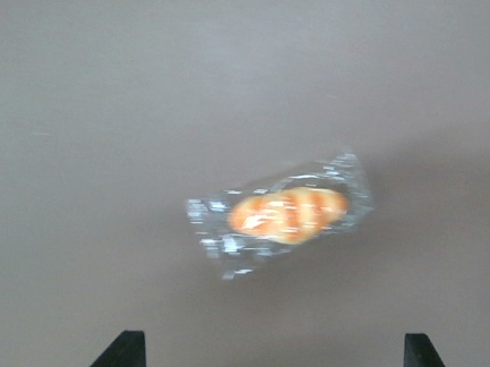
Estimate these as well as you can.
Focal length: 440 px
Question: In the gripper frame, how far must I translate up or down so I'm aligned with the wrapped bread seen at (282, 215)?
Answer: Down 4.7 cm

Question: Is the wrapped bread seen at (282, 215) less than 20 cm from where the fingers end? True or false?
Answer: False

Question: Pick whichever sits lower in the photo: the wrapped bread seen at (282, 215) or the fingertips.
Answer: The fingertips

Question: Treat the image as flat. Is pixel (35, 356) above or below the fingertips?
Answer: Below

